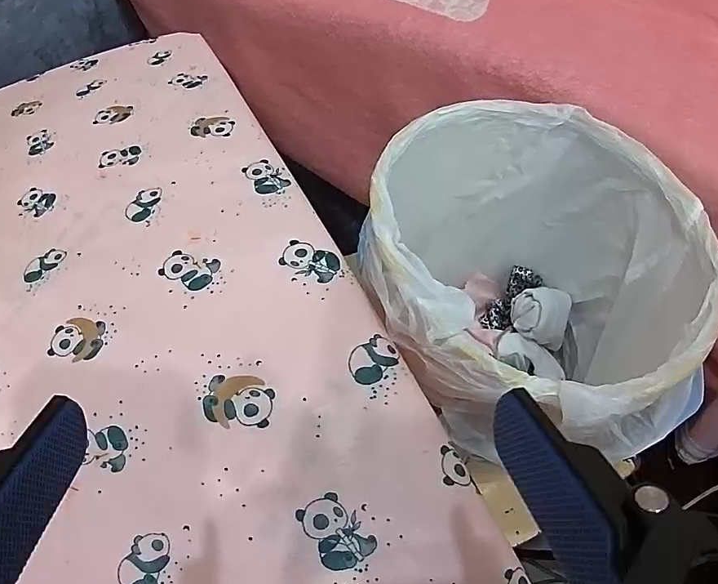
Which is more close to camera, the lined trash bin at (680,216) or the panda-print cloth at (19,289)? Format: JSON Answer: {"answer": "panda-print cloth"}
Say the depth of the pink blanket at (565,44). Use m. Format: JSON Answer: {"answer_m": 0.38}
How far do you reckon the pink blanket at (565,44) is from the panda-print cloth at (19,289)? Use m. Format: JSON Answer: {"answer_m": 0.47}
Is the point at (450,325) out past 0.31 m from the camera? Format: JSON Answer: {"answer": false}
